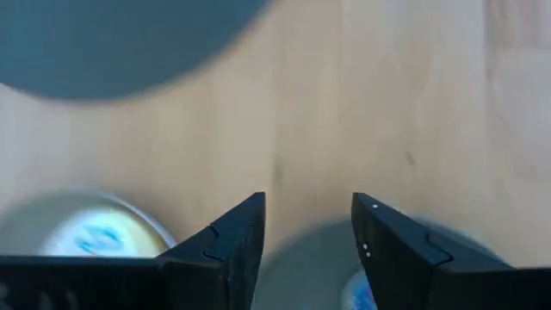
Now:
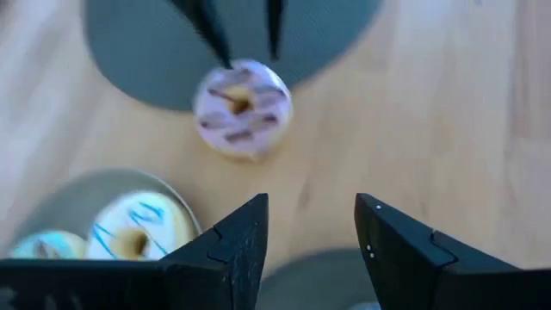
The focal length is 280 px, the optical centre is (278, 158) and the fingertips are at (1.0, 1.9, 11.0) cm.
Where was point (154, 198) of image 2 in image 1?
[106, 218]
